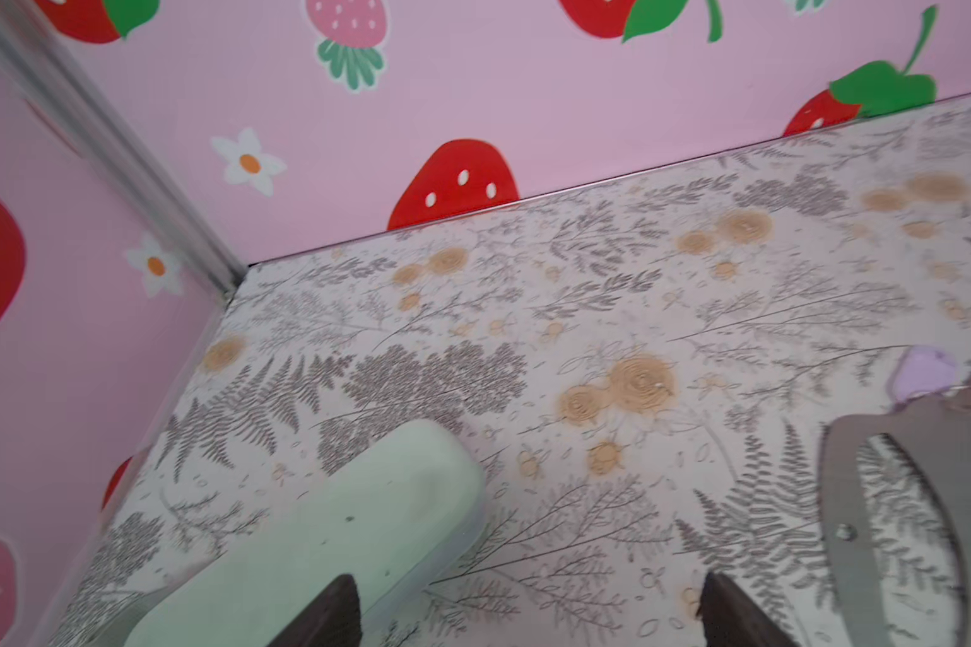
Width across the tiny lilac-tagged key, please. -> 38 mm
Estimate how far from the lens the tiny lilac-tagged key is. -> 243 mm
